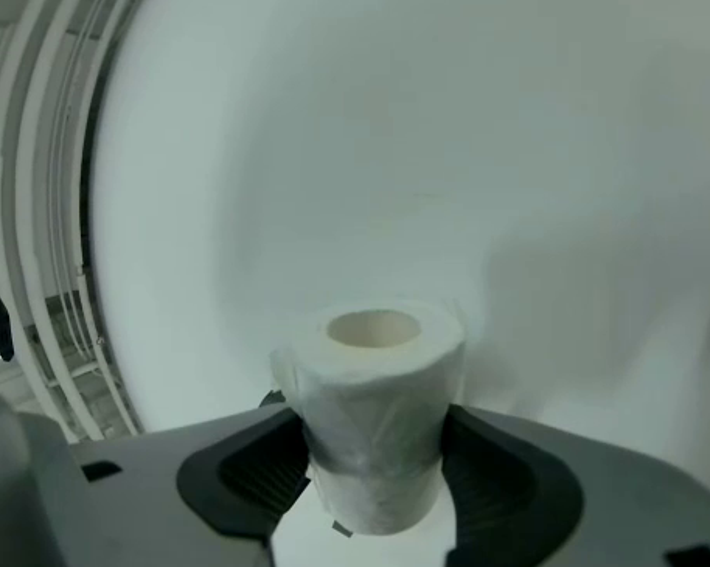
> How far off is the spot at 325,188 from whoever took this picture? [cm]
18.6 cm
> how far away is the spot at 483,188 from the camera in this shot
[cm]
13.6 cm
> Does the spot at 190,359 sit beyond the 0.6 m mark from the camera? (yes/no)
no
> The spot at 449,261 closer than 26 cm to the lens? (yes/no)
yes
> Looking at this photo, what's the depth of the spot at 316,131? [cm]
18.0 cm
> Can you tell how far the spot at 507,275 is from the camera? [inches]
5.5 in
